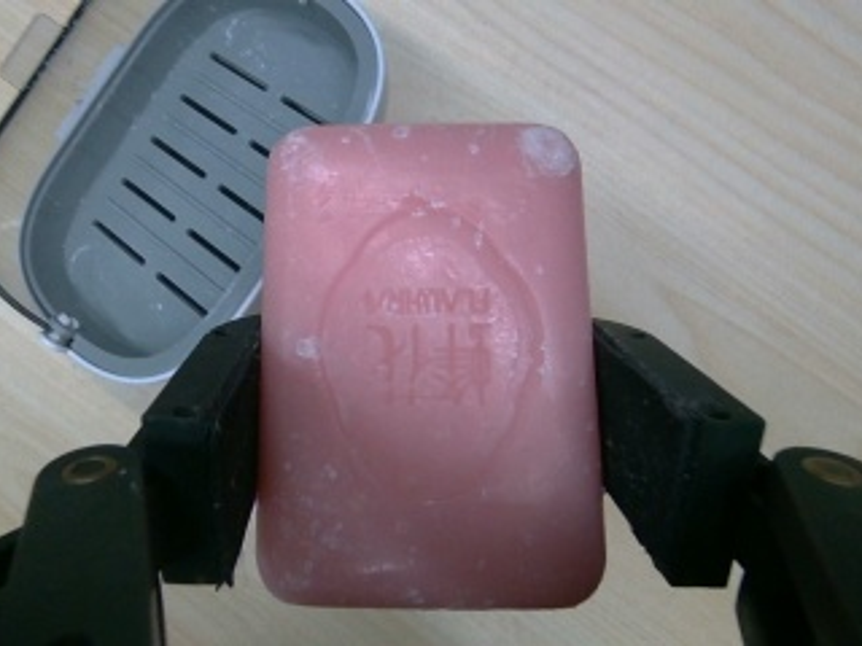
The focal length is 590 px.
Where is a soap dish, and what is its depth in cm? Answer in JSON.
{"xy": [114, 208], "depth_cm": 18.7}
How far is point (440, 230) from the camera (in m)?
0.087
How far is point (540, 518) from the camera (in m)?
0.083
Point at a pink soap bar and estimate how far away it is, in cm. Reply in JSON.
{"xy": [432, 448], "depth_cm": 8.4}
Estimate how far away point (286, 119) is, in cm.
17.8
